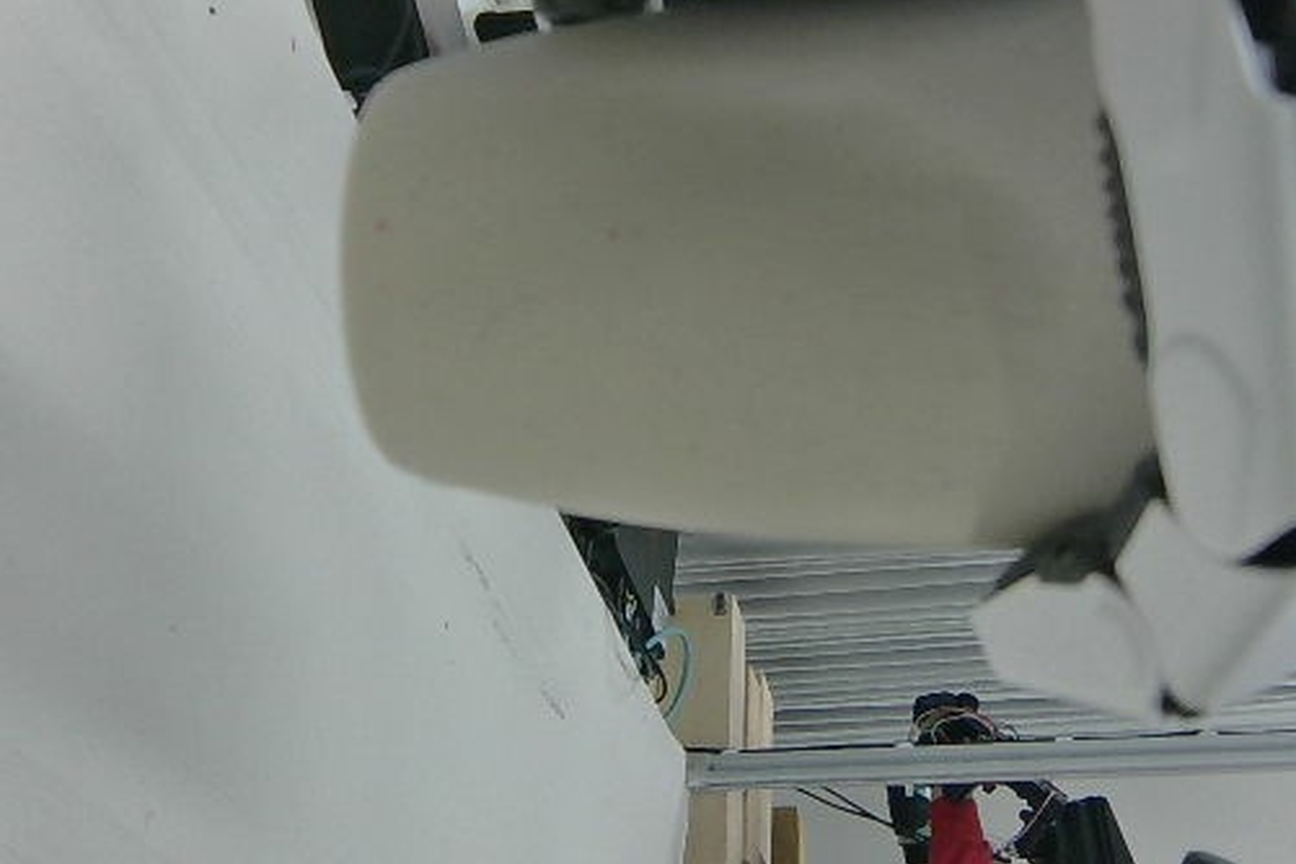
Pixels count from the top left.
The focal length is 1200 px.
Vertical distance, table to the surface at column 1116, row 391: 31.5 cm.
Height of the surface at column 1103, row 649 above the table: 31.3 cm.
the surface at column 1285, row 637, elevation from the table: 32.5 cm.
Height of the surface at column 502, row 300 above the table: 25.9 cm.
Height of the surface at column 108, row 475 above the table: 0.0 cm.
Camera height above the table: 30.0 cm.
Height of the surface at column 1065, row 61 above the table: 31.3 cm.
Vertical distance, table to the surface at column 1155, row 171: 31.7 cm.
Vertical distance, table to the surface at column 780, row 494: 28.5 cm.
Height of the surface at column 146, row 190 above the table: 0.0 cm.
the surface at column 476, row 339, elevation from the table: 25.5 cm.
